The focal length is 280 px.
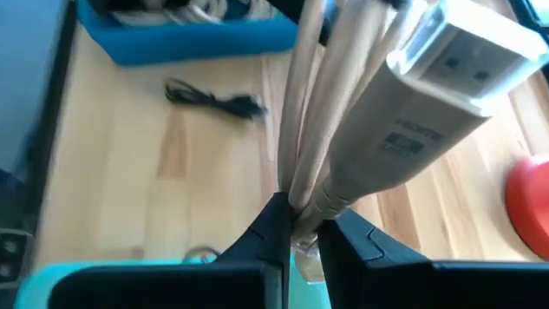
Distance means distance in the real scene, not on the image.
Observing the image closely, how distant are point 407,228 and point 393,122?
32.8 cm

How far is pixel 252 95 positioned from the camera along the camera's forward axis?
358 millimetres

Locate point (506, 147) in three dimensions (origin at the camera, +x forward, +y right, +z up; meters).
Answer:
(0.402, 0.340, 0.011)

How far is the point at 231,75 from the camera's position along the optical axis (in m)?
0.36

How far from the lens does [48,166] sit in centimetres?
28.6

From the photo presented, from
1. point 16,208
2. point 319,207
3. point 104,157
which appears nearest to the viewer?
point 319,207

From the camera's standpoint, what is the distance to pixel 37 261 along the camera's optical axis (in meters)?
0.26

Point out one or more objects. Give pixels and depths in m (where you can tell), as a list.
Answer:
- flat plug [461, 58]: 0.040 m
- thin black cord [213, 97]

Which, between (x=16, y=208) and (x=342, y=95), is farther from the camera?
(x=16, y=208)

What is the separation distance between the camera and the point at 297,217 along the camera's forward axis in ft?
0.30

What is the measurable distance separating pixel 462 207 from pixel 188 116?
0.36 m

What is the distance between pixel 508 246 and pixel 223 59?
436mm

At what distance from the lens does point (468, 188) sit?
1.200ft

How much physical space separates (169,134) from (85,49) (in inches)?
5.98

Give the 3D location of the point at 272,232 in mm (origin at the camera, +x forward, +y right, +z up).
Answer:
(71, 0, -20)

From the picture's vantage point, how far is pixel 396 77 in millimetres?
44

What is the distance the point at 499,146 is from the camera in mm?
400

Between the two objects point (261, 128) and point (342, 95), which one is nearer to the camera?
point (342, 95)
